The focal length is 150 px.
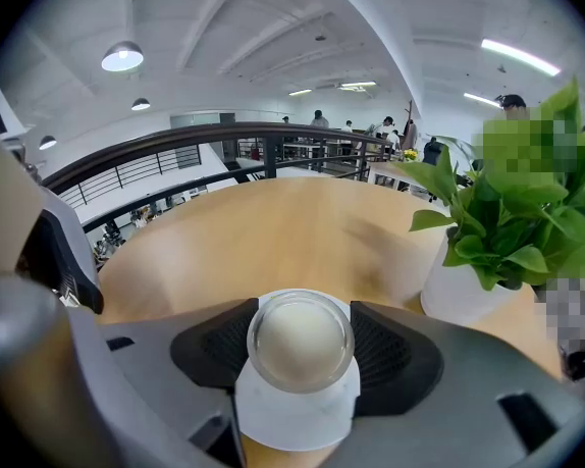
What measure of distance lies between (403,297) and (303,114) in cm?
667.2

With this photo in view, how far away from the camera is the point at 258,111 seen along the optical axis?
15.816ft

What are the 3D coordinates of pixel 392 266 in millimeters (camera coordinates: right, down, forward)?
(157, 53, 212)

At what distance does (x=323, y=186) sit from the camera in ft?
1.766

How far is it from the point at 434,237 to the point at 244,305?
1.304ft

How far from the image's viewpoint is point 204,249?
255mm

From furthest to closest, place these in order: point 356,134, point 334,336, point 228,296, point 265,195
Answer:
point 356,134
point 265,195
point 228,296
point 334,336

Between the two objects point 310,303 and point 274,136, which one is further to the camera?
point 274,136

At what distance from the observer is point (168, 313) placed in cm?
15.3

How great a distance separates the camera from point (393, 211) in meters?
0.370

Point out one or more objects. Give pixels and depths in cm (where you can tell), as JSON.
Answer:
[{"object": "cup", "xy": [302, 335], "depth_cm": 7.2}, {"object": "white pot", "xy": [453, 293]}, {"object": "white dish", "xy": [296, 416]}]

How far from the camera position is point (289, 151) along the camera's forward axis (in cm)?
443.3

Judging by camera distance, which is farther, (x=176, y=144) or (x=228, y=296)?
(x=176, y=144)

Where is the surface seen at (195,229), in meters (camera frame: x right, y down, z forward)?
(-0.213, -0.008, 0.308)

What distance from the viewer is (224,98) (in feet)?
13.794

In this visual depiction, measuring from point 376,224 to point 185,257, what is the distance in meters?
0.384

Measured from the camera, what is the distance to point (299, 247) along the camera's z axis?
0.849 ft

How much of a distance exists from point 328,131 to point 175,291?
48.91 inches
